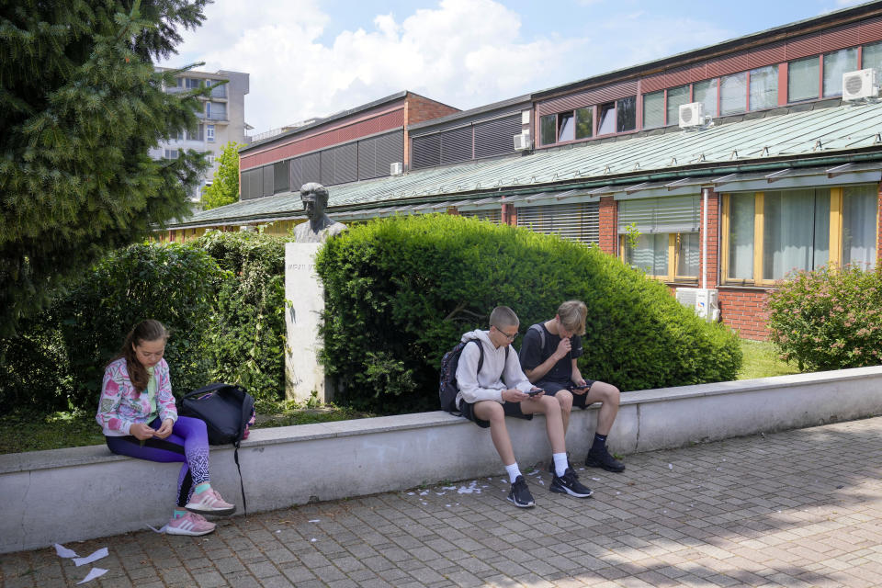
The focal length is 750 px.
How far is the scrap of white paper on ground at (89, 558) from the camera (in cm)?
412.5
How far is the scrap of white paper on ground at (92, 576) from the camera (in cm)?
391.2
